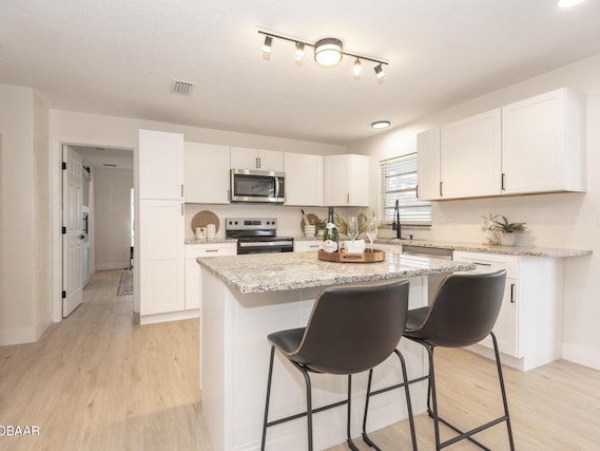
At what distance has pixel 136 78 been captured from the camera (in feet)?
9.21

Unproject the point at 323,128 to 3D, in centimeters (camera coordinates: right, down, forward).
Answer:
(32, -133, 443)

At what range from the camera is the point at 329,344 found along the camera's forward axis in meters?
1.11

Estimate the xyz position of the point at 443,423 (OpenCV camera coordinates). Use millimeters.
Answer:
(800, 1102, 1817)

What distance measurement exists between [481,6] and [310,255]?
1.81m

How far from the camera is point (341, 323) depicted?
3.59 ft

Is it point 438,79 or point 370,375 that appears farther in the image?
point 438,79

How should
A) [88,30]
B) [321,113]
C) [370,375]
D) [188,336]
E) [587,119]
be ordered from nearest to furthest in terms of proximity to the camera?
[370,375] → [88,30] → [587,119] → [188,336] → [321,113]

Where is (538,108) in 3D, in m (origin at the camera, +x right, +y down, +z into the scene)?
(1.88, -0.93, 2.59)

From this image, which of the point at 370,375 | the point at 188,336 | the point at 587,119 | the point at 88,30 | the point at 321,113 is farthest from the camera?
the point at 321,113

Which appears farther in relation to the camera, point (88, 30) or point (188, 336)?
point (188, 336)

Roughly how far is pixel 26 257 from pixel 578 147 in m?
4.84

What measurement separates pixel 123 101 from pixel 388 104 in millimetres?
2815

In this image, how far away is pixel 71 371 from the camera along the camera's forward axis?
2409mm

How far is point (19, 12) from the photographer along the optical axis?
1906 millimetres

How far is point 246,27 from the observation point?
210cm

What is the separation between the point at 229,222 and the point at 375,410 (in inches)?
128

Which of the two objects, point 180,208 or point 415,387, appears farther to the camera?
point 180,208

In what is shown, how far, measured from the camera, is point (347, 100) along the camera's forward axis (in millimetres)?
3404

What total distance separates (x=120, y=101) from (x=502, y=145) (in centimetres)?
374

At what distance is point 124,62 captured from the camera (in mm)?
2526

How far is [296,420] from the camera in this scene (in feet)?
5.16

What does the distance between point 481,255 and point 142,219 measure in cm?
336
